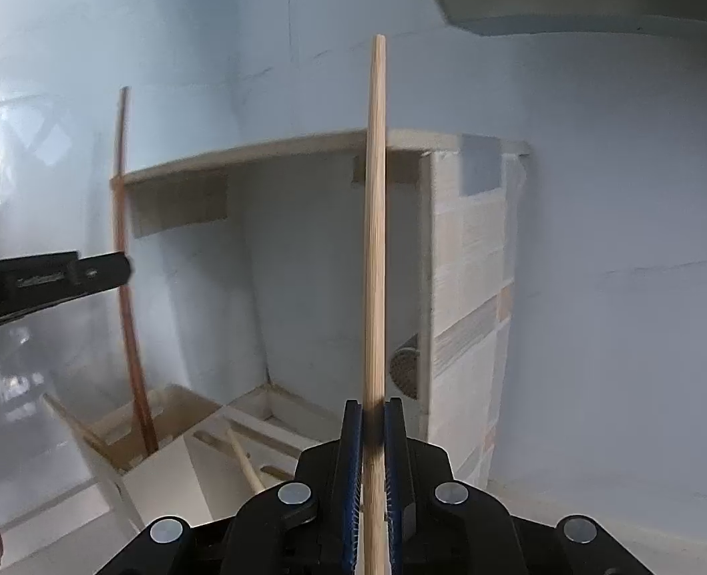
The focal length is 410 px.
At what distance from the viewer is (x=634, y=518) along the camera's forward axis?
0.735 feet

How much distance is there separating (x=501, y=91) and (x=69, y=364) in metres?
0.393

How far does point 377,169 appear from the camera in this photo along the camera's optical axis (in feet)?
0.399

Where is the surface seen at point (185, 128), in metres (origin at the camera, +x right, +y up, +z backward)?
(-0.160, 0.152, -0.347)

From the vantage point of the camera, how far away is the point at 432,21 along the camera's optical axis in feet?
0.765

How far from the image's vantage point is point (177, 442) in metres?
0.186

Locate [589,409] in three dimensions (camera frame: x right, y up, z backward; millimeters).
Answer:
(160, -81, -237)

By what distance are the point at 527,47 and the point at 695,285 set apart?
17.0 centimetres

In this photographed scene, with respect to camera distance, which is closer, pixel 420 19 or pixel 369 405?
pixel 369 405

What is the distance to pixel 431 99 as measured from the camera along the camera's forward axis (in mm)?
254

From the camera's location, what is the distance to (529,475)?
28.1 centimetres

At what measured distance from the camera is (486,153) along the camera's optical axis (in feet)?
0.559

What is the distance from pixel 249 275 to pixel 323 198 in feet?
0.480

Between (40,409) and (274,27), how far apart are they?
400 mm

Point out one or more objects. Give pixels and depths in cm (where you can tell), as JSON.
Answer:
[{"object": "wooden side panel", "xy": [466, 295], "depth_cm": 18.0}, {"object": "light bamboo chopstick", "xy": [374, 214], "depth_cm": 12.2}, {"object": "dark chopstick", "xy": [129, 328]}]

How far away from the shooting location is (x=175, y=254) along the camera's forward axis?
367 millimetres

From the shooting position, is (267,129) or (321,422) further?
(321,422)

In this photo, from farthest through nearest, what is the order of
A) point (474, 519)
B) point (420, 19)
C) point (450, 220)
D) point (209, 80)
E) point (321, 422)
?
point (321, 422)
point (209, 80)
point (420, 19)
point (450, 220)
point (474, 519)
